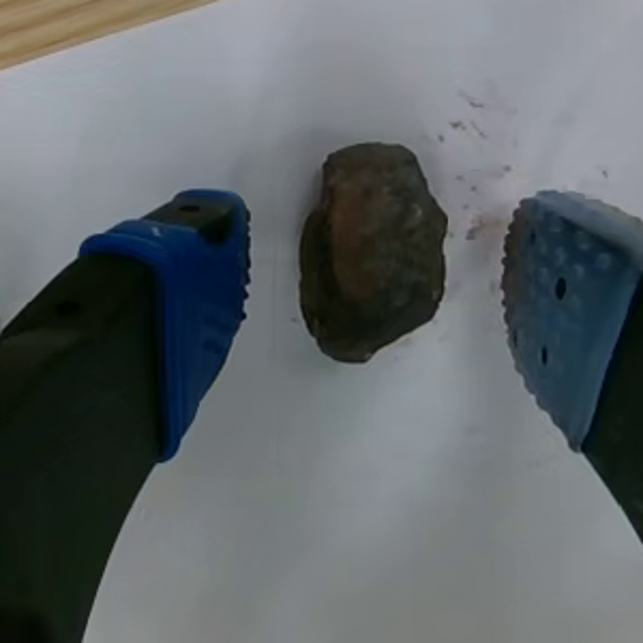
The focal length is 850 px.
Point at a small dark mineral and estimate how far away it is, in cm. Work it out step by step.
Location: (374, 230)
Edge pixels: (374, 144), (374, 352)
Apparent span = 352 - 144 = 208 px
True span: about 2.7 cm
Distance from the camera = focal length * true span / apparent span = 850 * 2.7 / 208 = 11.0 cm
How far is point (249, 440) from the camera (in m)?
0.14
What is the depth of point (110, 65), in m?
0.11
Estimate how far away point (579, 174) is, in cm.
11.9
